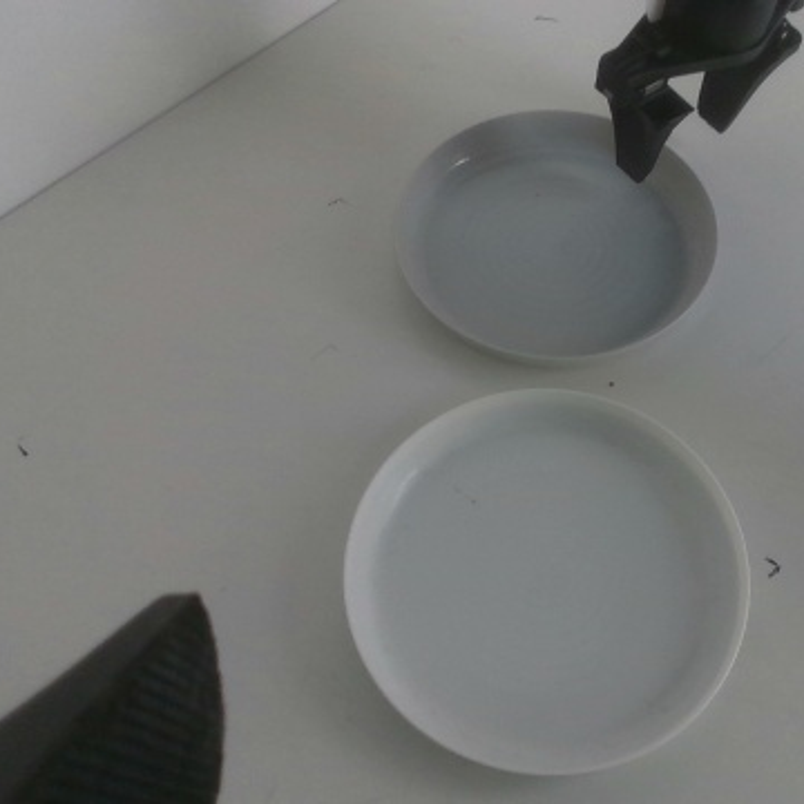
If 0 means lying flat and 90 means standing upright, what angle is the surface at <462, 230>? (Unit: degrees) Around 2 deg.
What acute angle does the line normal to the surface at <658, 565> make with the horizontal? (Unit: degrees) Around 82 deg.
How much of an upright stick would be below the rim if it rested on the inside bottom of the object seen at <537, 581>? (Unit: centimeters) Around 1.7 cm.
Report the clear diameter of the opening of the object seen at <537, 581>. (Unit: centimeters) Around 18.3 cm.
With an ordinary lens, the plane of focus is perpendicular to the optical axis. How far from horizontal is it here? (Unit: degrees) Around 35 deg.
